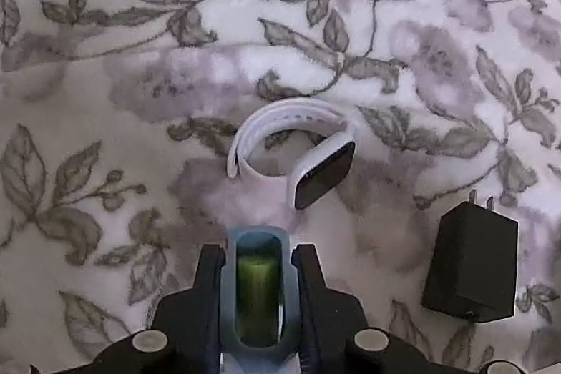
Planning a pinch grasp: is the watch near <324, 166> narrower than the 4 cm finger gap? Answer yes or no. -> No.
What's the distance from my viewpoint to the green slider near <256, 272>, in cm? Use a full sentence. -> In this image, the depth of the green slider near <256, 272> is roughly 10.8 cm.
